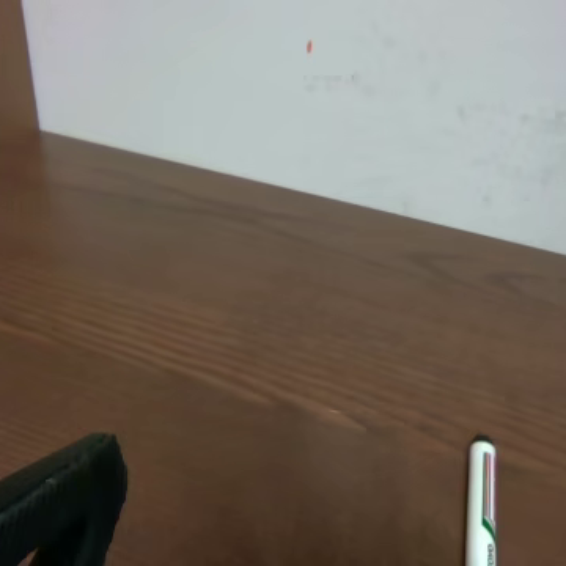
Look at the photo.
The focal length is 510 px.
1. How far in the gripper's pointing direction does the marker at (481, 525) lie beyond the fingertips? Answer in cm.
Roughly 11.0 centimeters.
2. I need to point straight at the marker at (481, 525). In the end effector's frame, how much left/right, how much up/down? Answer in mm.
It's 65 millimeters right and 155 millimeters down in the gripper's frame.
